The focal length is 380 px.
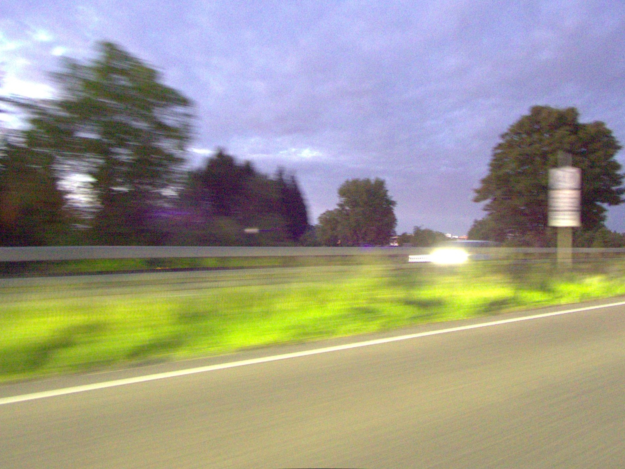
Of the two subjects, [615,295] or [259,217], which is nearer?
[615,295]

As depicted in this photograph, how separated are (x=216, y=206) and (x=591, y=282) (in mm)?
22357

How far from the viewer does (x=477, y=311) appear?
24.4 ft

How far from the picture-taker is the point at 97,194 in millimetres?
17924

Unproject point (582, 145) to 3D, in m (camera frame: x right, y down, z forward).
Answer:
(22.97, -7.25, 32.09)

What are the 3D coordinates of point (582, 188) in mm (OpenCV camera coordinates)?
(22232, -3656, 31090)

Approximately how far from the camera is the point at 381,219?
7341 cm

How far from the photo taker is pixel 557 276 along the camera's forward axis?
36.1 ft

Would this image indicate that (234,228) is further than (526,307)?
Yes

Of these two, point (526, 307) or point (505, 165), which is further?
point (505, 165)

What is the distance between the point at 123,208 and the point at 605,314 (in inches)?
808

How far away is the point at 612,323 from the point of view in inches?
265

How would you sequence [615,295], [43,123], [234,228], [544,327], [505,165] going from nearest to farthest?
[544,327] < [615,295] < [43,123] < [234,228] < [505,165]

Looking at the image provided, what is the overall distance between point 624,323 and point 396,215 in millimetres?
68123

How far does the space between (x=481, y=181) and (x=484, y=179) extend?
0.50 metres

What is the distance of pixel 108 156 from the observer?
61.1 ft

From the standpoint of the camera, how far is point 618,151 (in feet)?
107

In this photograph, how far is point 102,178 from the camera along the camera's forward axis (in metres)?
17.0

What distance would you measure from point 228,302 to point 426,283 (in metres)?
4.62

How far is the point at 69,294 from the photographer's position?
562cm

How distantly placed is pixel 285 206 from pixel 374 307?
23111 millimetres

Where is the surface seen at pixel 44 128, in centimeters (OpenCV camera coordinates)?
(-1037, -394, 1523)

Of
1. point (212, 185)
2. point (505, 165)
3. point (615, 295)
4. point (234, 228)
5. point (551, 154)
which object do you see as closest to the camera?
point (615, 295)
